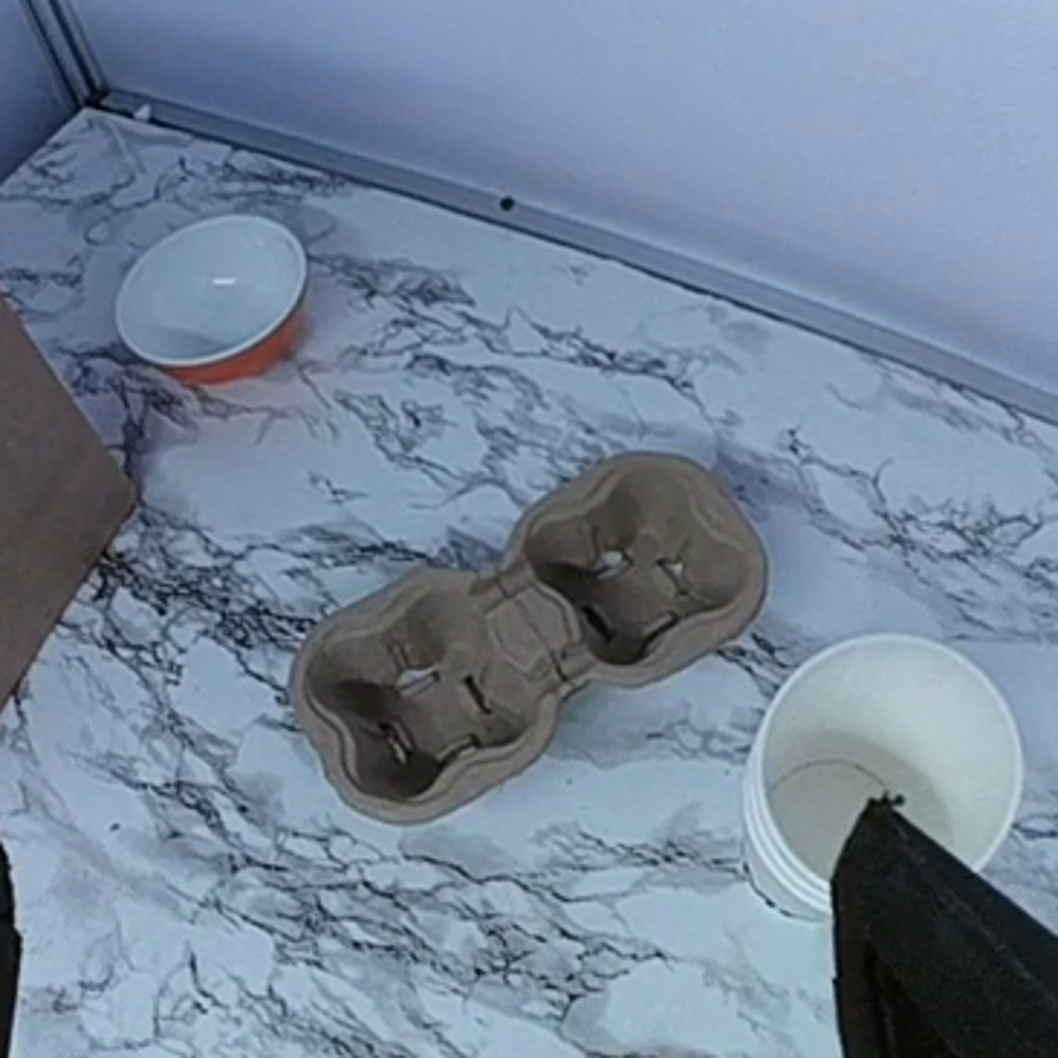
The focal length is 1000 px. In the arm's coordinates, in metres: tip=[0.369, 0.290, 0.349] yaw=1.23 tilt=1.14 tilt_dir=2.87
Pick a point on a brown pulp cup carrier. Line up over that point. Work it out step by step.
Brown pulp cup carrier: pixel (429, 689)
Where the gripper would land: (551, 1022)
Error right in the picture ≈ -0.047 m
Error up in the picture ≈ 0.157 m
Picture right, in the arm's axes = (cos(yaw), sin(yaw)) = (cos(1.23), sin(1.23)) = (0.334, 0.942)
Picture up, in the arm's axes = (-sin(yaw), cos(yaw)) = (-0.942, 0.334)
Move = error right × picture right + error up × picture up = -0.047 × (0.334, 0.942) + 0.157 × (-0.942, 0.334) = (-0.164, 0.008) m
New position = tip + move = (0.369, 0.290) + (-0.164, 0.008) = (0.205, 0.298) m
Length of the move = √((-0.164)² + 0.008²) = 0.164 m
Already lined up (within 0.02 m)? 0.164 ≥ 0.02, so no
